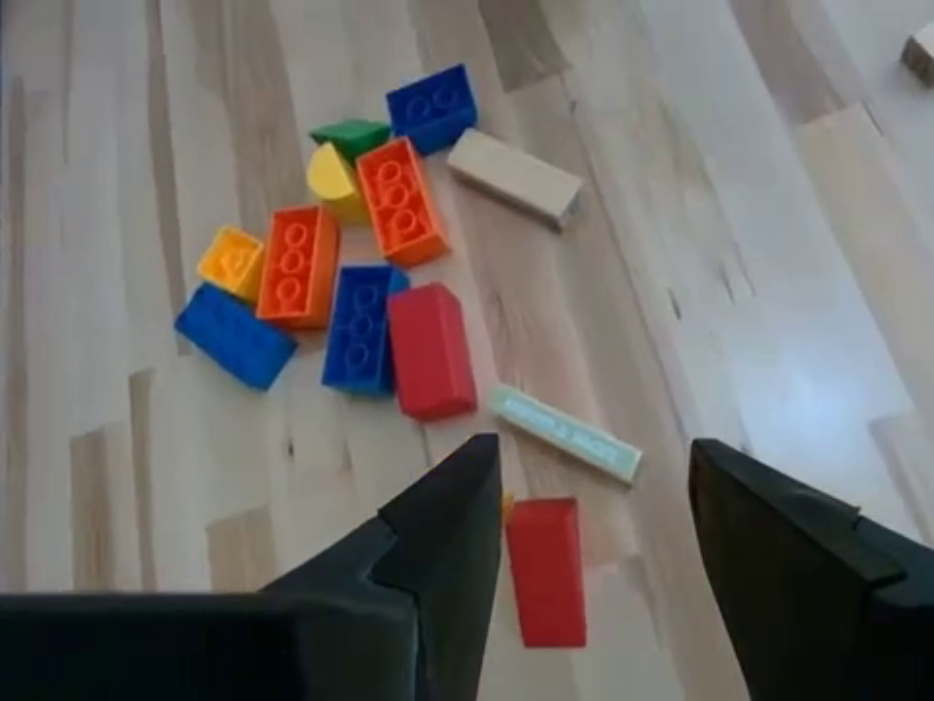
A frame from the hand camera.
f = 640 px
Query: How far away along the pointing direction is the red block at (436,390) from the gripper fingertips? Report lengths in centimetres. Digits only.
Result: 17.3
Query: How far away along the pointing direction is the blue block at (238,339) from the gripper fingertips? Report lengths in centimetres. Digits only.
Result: 22.1
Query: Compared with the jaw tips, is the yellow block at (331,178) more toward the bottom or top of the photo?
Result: Top.
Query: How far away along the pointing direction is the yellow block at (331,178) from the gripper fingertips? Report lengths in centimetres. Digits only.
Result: 25.6
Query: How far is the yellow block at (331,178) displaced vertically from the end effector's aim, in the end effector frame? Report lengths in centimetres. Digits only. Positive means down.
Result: -2.5
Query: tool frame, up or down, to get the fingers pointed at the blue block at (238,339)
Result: down
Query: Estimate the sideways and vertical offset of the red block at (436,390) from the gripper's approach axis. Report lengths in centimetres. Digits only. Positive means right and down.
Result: (-5.8, 6.3)
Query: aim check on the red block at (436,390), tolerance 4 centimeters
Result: No.
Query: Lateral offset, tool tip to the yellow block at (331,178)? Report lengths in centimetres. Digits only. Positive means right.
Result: -12.2
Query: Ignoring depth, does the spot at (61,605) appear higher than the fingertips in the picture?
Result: No.
